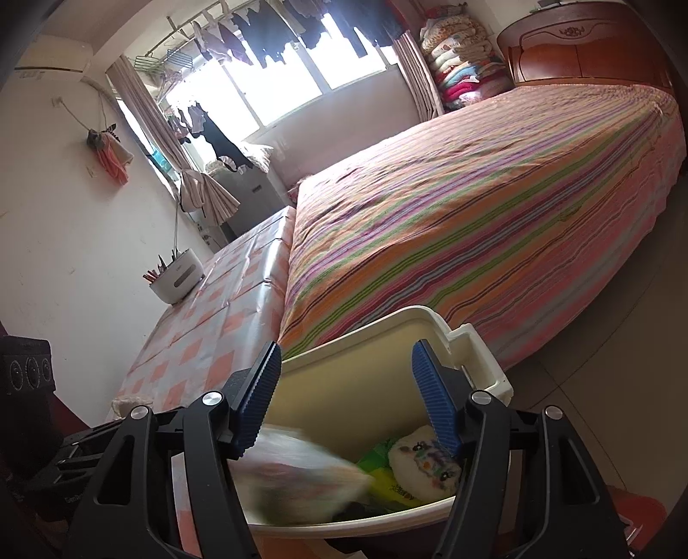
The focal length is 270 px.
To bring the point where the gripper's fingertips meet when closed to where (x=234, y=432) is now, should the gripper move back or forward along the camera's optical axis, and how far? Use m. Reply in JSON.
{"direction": "back", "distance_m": 0.061}

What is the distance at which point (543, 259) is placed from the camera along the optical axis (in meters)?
0.353

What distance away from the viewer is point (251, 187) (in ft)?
6.749

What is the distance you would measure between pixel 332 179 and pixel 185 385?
3.103 ft

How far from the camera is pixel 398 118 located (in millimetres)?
2434

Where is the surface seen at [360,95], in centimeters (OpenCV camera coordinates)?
(15.3, -197.0, 228.5)

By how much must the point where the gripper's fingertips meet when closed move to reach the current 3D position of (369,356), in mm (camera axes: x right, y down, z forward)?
(21, 33, 111)

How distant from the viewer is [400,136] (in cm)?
121.4

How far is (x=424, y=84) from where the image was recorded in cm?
206.5

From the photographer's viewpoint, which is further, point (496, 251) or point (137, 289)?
point (137, 289)

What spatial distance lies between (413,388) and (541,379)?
18.28 inches

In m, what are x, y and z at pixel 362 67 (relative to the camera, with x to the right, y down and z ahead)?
(0.181, -2.333, 2.171)

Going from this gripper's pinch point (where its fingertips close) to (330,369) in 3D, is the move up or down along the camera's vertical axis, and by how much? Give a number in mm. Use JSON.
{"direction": "down", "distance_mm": 48}

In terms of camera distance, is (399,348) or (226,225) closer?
(399,348)

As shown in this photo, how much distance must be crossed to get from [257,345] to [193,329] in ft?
0.885

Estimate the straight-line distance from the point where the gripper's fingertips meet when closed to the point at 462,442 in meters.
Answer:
0.076

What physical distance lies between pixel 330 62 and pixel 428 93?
1094 millimetres

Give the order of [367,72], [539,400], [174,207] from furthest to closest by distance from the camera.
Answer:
1. [367,72]
2. [174,207]
3. [539,400]

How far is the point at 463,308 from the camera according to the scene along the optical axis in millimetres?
356

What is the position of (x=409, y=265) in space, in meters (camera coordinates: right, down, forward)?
(0.082, -0.022, 0.333)

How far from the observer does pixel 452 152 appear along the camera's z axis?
553mm

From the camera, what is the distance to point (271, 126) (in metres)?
2.323

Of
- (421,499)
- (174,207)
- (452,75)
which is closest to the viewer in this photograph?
(421,499)

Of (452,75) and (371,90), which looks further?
(371,90)

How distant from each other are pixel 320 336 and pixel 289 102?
279.5 centimetres

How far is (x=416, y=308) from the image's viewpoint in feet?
0.732

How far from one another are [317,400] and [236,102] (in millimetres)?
2971
